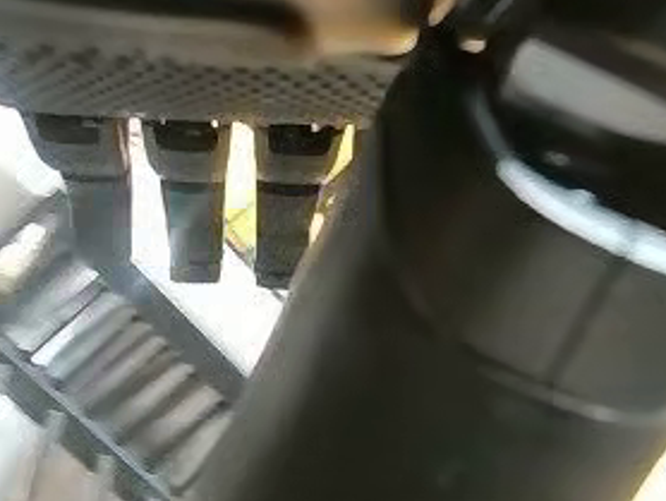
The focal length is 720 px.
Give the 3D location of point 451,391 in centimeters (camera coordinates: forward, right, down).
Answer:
(5.6, 0.9, 1.1)

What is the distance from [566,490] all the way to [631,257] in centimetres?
1.9

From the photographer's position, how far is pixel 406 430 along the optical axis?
58 mm

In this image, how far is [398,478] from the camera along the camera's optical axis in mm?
59

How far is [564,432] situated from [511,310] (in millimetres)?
11

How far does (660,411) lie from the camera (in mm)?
58

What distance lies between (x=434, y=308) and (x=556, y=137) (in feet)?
0.050

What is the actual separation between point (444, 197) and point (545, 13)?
1.4 cm

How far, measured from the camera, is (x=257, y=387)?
0.069m

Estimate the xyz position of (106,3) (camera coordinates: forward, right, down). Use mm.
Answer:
(54, -16, -18)

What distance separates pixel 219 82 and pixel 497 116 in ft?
0.084

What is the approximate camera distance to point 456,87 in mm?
57

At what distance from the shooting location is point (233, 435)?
7.0cm

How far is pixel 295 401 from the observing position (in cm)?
6.3

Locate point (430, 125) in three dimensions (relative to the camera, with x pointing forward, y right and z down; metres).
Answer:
(0.058, 0.007, -0.009)

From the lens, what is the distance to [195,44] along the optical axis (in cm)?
6.0

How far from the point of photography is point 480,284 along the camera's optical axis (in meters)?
0.055
